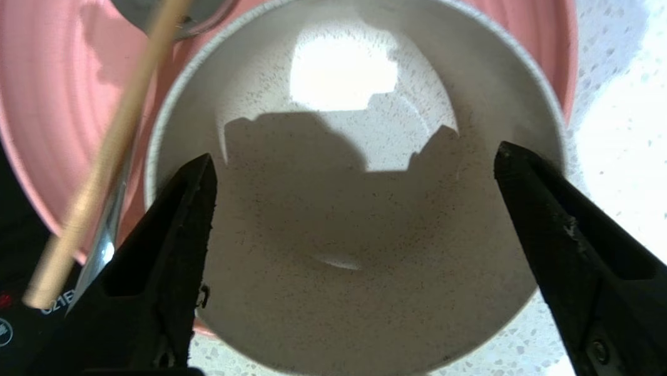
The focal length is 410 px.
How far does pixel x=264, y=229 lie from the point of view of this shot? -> 15.5cm, roughly.
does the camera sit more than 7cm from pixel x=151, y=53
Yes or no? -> yes
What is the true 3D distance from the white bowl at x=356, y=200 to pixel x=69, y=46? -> I get 12.6cm.
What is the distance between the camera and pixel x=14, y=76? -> Depth: 13.8cm.
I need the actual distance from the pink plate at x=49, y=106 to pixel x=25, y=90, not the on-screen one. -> Somewhere around 0.9cm.
